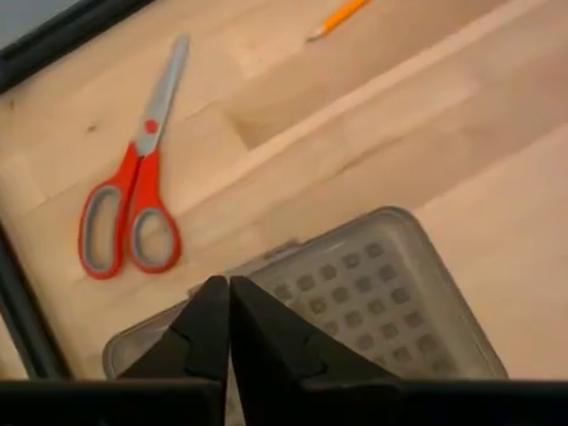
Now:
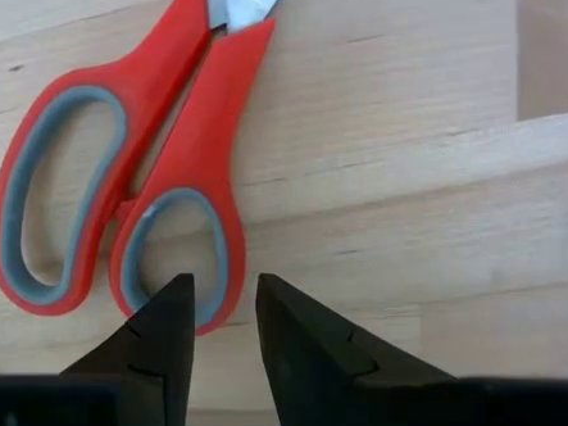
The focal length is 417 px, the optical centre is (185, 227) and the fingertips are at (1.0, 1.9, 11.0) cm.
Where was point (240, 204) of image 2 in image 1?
[168, 209]
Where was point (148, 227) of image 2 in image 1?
[138, 229]
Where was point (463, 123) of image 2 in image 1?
[233, 157]
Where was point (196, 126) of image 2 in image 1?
[144, 187]
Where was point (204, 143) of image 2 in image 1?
[148, 191]
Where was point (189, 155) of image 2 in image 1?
[144, 197]
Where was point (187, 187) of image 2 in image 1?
[147, 207]
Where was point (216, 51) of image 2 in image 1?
[143, 164]
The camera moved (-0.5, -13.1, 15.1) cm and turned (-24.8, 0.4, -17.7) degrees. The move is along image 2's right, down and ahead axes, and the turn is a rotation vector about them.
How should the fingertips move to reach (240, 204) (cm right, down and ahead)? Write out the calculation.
Match in image 1: (168, 209)
Lens distortion: small
With the camera's turn undone = (168, 209) rotated by (24.8, -0.4, 17.7) degrees = (200, 10)
Parallax in y = 10 - 204 = -194 px
Pixels from centre = 10 - 227 = -217 px
Depth = (focal length * move down - pixels from centre * move ahead) / parallax = (417 * (-13.1) - (-217) * 15.1) / (-194) = (-5462.7 - (-3276.7)) / (-194) = -2186 / (-194) = 11.3 cm
Right of the camera = (x - centre x) * depth / focal length = (240 - 185) * 11.3 / 417 = 1.5 cm
Down from the camera = (y - centre y) * depth / focal length = (204 - 227) * 11.3 / 417 = -0.6 cm
Offset = (right, down, depth) - fingertips = (1.5, -0.6, 11.3) - (1.0, 1.9, 11.0) = (0.5, -2.5, 0.3) cm
Between the fingers? no
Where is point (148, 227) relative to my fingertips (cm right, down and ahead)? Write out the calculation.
Match in image 1: (138, 229)
Lens distortion: small
With the camera's turn undone = (138, 229) rotated by (24.8, -0.4, 17.7) degrees = (162, 22)
Parallax in y = 22 - 227 = -205 px
Pixels from centre = 22 - 227 = -205 px
Depth = (focal length * move down - pixels from centre * move ahead) / parallax = (417 * (-13.1) - (-205) * 15.1) / (-205) = (-5462.7 - (-3095.5)) / (-205) = -2367.2 / (-205) = 11.5 cm
Right of the camera = (x - centre x) * depth / focal length = (148 - 185) * 11.5 / 417 = -1.0 cm
Down from the camera = (y - centre y) * depth / focal length = (227 - 227) * 11.5 / 417 = 0.0 cm
Offset = (right, down, depth) - fingertips = (-1.0, 0.0, 11.5) - (1.0, 1.9, 11.0) = (-2.0, -1.9, 0.5) cm
Between the fingers? maybe
